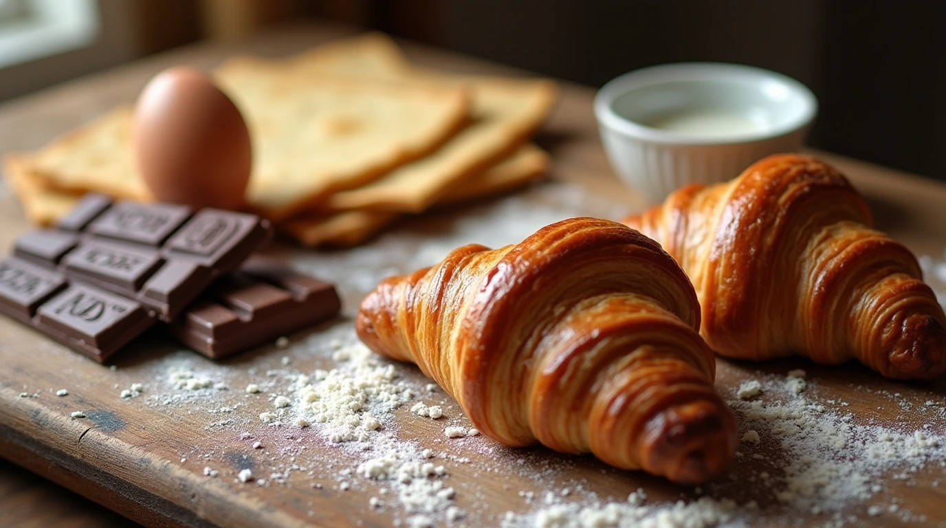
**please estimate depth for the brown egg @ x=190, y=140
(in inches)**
22.1 in.

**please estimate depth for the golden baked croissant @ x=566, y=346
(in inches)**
17.0 in.

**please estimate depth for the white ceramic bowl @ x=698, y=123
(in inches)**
23.9 in.

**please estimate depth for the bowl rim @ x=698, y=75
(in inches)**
24.6 in.

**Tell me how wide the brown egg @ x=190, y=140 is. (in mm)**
42 mm.

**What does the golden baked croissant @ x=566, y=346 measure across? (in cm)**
6.8 cm.

